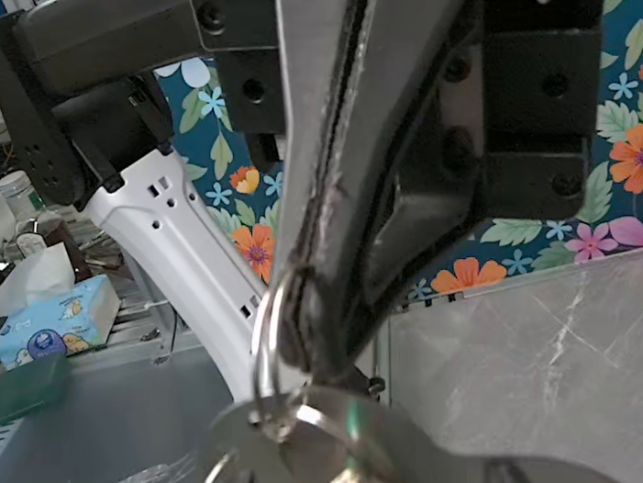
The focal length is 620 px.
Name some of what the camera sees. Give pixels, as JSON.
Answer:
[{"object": "small silver metal keyring", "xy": [269, 342]}]

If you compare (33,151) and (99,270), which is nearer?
(33,151)

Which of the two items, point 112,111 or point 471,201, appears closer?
point 471,201

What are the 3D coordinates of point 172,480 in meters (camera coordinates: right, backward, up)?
(-0.141, -0.656, -0.212)

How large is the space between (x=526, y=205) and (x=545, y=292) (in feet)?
1.882

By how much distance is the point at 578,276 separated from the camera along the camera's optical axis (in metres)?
0.697

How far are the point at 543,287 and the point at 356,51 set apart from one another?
0.637 metres

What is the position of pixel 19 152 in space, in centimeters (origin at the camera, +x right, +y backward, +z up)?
(-20.0, -42.6, 5.9)

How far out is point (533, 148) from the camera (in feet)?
0.516

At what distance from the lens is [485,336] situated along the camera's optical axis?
2.215 feet

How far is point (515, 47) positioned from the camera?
14.8 cm

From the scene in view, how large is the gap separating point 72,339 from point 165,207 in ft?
1.708

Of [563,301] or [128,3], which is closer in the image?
[128,3]

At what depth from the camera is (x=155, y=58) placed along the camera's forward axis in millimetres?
315

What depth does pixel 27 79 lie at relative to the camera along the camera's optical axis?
1.273 ft

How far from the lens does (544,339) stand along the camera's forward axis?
25.29 inches

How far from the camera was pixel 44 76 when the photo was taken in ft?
1.252

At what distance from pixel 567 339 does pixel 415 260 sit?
0.546 meters
